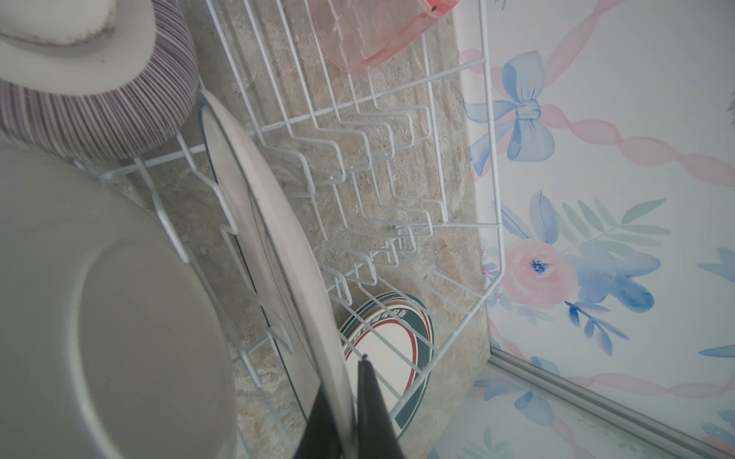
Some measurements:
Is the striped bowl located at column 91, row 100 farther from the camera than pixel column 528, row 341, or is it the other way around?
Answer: The more distant is pixel column 528, row 341.
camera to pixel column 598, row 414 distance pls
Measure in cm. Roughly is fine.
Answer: Pixel column 598, row 414 sits about 46 centimeters away.
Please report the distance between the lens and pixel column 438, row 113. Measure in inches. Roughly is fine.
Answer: 14 inches.
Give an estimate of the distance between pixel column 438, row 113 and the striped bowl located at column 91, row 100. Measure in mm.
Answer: I get 361 millimeters.
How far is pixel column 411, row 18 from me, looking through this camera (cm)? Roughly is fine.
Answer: That's 18 centimeters.
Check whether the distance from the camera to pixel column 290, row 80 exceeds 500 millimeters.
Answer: Nope.
